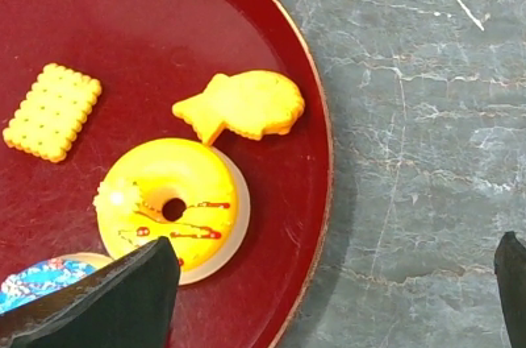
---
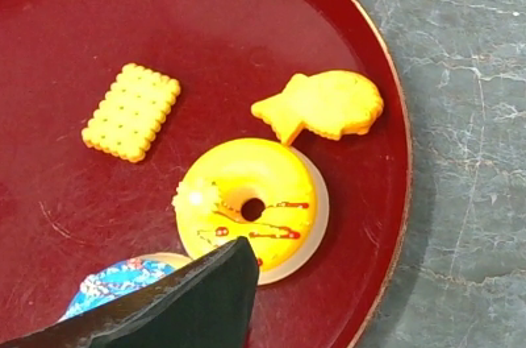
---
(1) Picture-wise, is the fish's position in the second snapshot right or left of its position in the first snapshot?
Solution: right
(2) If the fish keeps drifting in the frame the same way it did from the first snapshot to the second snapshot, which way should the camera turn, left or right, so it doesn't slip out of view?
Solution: right
